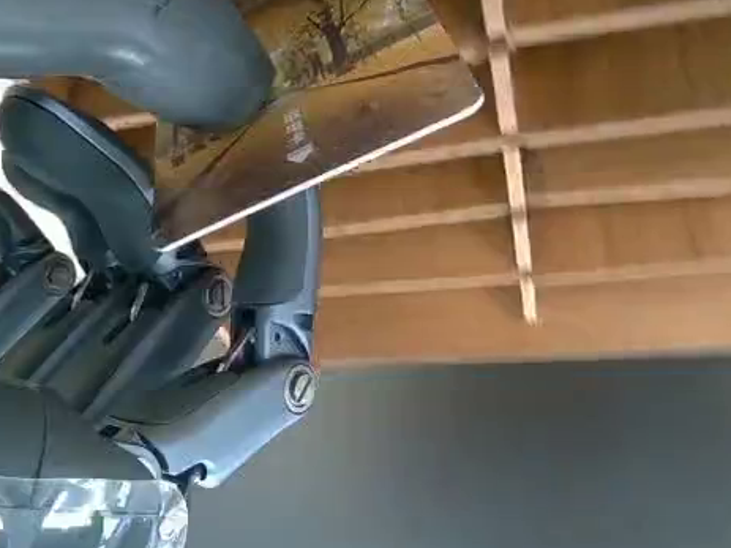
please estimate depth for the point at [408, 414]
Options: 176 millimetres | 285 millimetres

285 millimetres

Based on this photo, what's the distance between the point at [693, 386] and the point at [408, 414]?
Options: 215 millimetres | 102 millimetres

102 millimetres

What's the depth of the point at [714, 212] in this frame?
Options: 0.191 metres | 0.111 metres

0.191 metres

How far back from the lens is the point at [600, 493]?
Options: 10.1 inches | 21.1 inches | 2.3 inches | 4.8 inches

10.1 inches

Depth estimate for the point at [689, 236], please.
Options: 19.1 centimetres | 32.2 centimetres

19.1 centimetres

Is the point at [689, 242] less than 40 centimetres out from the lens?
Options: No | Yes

Yes

